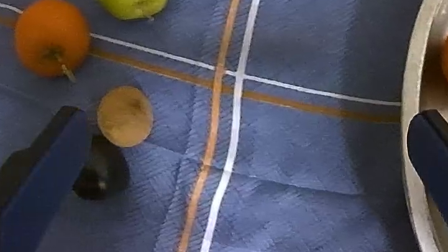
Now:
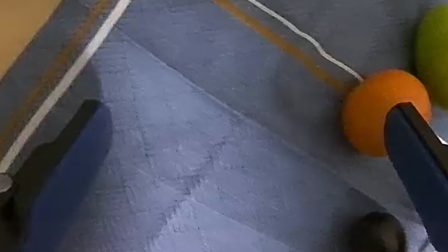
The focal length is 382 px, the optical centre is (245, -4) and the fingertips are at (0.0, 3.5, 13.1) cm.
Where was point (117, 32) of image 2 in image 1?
out of view
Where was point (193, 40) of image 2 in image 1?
out of view
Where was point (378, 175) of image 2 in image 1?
[73, 94]
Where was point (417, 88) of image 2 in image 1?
[64, 6]
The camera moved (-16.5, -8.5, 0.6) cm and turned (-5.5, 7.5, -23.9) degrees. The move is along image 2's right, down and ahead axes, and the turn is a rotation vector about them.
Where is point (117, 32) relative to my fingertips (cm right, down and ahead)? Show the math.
Same point in image 1: out of view, so can't triangulate
Depth by eye ≈ 13.2 cm
Right of the camera ≈ -4.6 cm
Down from the camera ≈ 1.3 cm
Offset = (right, down, depth) - fingertips = (-4.6, 1.3, 13.2) - (0.0, 3.5, 13.1) = (-4.6, -2.2, 0.1) cm
Would closing now pinch that exact spot? no
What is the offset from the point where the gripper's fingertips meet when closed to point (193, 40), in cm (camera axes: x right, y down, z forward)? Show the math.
Same point in image 1: out of view, so can't triangulate
Depth by eye ≈ 14.0 cm
Right of the camera = (x - centre x) * depth / focal length = (193 - 245) * 14.0 / 382 = -1.9 cm
Down from the camera = (y - centre y) * depth / focal length = (40 - (-4)) * 14.0 / 382 = 1.6 cm
Offset = (right, down, depth) - fingertips = (-1.9, 1.6, 14.0) - (0.0, 3.5, 13.1) = (-1.9, -1.9, 0.9) cm
Would closing now pinch that exact spot? maybe
